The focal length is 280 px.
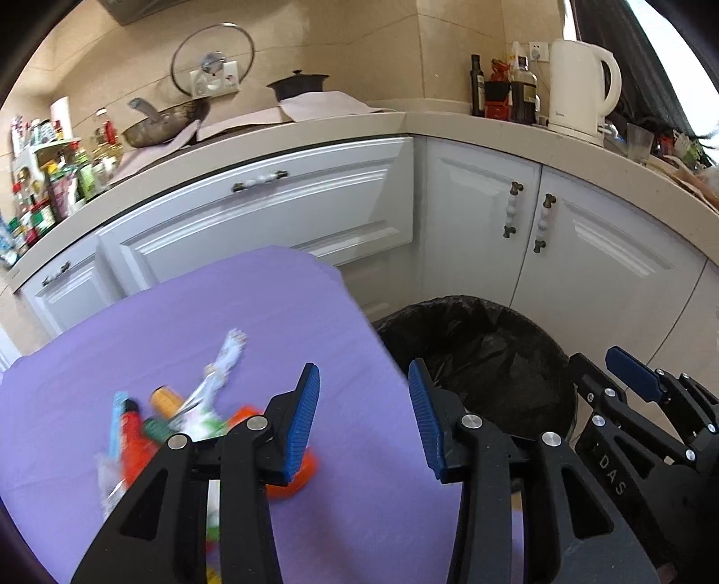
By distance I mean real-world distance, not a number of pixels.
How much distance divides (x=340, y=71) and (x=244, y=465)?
129.5cm

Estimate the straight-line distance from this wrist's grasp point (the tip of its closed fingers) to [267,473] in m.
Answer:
0.075

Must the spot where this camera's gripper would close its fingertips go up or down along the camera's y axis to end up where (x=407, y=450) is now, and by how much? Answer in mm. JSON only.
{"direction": "down", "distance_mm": 61}

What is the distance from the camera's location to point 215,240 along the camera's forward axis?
0.514 meters

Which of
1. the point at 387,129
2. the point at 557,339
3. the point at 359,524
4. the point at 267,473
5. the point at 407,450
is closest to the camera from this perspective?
the point at 267,473

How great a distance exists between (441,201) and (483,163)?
0.591ft

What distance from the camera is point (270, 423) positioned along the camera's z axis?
76 mm

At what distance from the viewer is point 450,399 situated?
9.0 centimetres

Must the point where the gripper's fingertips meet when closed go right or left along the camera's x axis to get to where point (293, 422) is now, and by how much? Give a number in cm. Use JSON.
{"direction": "left", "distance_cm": 2.2}

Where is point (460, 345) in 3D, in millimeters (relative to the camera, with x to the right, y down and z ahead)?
(149, 67, 398)

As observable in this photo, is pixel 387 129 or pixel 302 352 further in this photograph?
pixel 387 129

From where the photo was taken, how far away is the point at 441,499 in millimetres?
128

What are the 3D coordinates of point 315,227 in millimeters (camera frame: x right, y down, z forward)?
(-111, -173, 620)

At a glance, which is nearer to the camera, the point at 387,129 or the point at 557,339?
the point at 557,339

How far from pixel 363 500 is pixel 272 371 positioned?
127 mm

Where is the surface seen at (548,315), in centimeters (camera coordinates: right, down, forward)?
(38.0, 2.7, 47.3)

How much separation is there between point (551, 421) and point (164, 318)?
1.622 feet

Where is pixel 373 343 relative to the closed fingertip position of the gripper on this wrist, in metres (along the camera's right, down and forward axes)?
(0.009, 0.001, 0.102)

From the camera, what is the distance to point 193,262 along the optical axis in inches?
20.22

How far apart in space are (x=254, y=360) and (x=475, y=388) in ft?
1.023

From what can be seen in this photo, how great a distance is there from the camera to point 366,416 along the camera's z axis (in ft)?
0.590

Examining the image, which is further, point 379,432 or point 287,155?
point 287,155

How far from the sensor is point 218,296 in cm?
30.4

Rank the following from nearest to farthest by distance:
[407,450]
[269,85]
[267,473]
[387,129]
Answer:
[267,473] < [407,450] < [387,129] < [269,85]

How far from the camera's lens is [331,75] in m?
0.860

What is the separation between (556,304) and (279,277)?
0.498 metres

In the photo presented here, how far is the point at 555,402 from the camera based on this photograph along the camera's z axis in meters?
0.264
